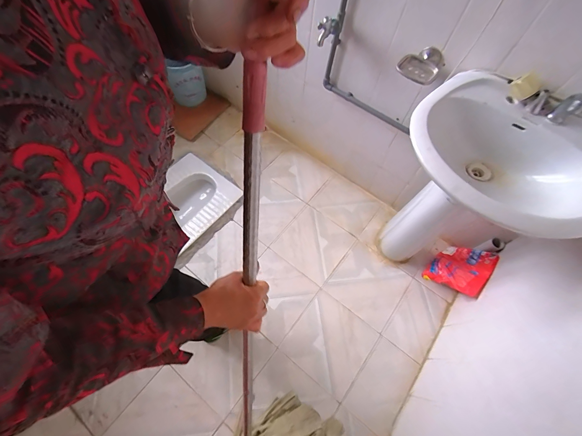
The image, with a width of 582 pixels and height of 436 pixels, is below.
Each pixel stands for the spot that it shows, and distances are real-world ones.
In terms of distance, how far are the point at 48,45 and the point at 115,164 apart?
0.079 metres

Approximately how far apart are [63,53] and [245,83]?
15.8 cm

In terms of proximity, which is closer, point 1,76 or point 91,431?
point 1,76

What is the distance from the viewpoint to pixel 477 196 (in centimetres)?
58.9

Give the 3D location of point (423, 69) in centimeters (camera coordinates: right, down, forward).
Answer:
(40.3, -45.3, 84.0)

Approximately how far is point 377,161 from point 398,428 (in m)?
1.024

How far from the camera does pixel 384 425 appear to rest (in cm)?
97.8

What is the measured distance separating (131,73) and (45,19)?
0.068 metres

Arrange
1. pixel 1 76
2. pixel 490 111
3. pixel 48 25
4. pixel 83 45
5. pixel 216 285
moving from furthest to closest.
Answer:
pixel 490 111 → pixel 216 285 → pixel 83 45 → pixel 48 25 → pixel 1 76

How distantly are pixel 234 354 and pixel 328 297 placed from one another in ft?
1.464

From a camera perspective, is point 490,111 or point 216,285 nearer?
point 216,285

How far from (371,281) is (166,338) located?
3.421ft

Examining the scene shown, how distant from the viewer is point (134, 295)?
404 millimetres

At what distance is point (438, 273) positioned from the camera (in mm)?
1196

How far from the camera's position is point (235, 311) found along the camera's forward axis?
41.5 cm

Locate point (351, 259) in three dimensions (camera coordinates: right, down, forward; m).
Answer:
(0.280, 0.191, 1.277)

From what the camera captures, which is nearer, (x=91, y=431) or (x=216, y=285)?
(x=216, y=285)

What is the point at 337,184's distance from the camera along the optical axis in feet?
4.836

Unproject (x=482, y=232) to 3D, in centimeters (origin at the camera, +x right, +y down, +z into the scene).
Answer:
(78.9, 5.9, 113.6)

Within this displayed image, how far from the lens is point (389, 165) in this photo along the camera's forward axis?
1.236m

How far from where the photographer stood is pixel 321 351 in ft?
3.599

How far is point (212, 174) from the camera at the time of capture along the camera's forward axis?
1.479 m

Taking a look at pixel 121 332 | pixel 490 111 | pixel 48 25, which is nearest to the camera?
pixel 48 25
